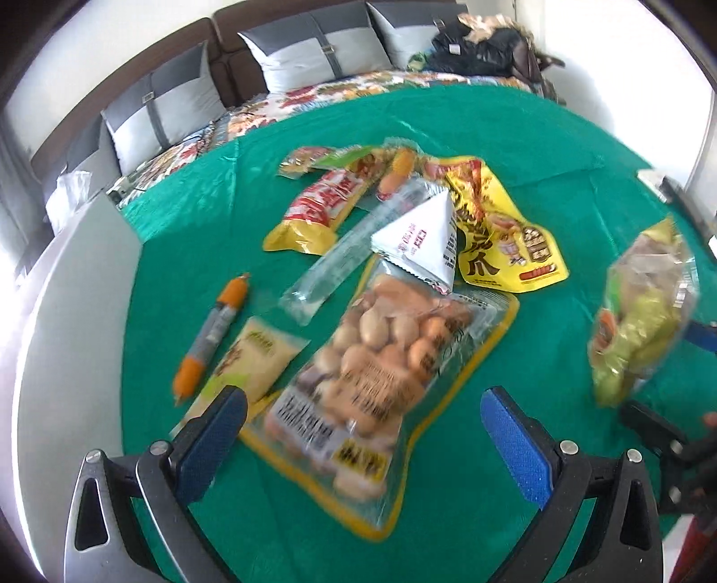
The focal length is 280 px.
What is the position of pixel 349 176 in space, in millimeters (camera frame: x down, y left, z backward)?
(-110, 11, -213)

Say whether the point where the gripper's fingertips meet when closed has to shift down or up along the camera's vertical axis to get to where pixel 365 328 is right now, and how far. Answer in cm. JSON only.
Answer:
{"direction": "up", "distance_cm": 2.6}

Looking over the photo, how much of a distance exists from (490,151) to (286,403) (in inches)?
11.96

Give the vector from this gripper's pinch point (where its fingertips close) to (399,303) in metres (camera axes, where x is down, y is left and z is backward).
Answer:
(-0.037, -0.018, -0.006)

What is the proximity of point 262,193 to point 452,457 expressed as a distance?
27.6cm

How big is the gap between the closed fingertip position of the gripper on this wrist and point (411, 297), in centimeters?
4.8

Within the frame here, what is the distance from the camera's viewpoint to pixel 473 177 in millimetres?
192

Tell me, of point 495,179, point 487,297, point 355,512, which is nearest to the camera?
point 355,512

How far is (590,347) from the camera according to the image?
123 millimetres

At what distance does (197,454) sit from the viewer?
2.56 inches

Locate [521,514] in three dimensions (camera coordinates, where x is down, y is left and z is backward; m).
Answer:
(0.099, -0.076, -0.088)

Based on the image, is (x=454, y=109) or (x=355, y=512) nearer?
(x=355, y=512)

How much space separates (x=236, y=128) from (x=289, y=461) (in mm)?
908

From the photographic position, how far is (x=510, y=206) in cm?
17.0

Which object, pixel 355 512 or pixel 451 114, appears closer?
pixel 355 512

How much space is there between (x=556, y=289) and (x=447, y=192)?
9.6 centimetres

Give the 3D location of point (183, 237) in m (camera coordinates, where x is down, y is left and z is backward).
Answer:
(-0.074, 0.190, -0.241)

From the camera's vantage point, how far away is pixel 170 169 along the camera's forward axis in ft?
1.982

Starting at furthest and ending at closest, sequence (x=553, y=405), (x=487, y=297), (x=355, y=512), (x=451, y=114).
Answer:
(x=451, y=114) → (x=487, y=297) → (x=553, y=405) → (x=355, y=512)

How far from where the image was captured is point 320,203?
19.5 cm

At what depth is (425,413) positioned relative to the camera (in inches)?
4.73

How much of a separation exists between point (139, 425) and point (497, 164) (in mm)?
387

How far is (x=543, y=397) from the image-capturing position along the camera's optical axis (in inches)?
4.59

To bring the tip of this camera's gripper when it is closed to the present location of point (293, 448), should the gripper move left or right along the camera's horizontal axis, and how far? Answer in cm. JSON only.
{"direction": "left", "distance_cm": 3.0}

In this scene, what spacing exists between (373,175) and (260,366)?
175 millimetres

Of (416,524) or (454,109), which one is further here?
(454,109)

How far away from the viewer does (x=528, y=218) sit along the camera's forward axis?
0.598 feet
